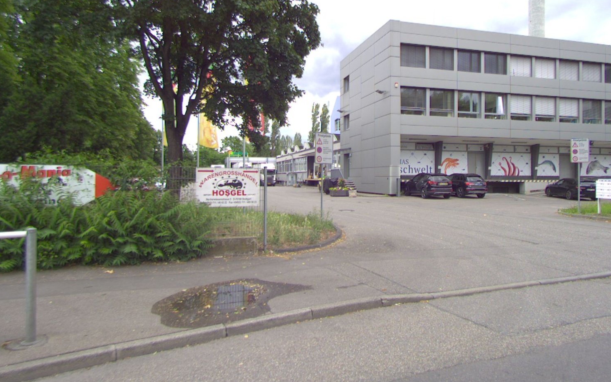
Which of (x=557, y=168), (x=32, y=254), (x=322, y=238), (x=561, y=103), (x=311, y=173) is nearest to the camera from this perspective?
(x=32, y=254)

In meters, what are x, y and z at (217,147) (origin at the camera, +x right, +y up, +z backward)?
(-4.13, 2.00, -19.28)

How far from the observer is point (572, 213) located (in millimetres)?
16439

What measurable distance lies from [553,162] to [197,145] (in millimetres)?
33102

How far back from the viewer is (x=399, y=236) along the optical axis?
11.1 meters

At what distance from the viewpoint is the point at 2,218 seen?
6136mm

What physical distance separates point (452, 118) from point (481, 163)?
21.4 feet

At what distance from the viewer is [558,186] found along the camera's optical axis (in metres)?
30.5

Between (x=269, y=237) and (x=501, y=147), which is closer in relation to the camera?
(x=269, y=237)

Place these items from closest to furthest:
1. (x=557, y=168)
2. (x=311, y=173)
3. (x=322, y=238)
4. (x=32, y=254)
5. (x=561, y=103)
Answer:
(x=32, y=254) → (x=322, y=238) → (x=561, y=103) → (x=557, y=168) → (x=311, y=173)

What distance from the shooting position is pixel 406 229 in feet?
41.5

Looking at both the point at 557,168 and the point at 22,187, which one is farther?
the point at 557,168

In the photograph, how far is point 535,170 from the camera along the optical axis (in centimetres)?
3610

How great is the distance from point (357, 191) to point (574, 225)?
23.1 meters

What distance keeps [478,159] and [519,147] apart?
4.38 m

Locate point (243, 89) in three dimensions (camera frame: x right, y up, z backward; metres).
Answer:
(-1.41, 2.25, -9.34)

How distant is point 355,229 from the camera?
12.7 m

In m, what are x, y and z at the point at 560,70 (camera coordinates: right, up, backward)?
(21.30, 9.70, -33.18)

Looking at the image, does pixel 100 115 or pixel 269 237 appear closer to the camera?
pixel 269 237

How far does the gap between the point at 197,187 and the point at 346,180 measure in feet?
83.3

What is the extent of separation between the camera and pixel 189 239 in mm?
7110

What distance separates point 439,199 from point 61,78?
26.0 metres

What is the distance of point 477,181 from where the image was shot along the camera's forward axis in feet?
90.8
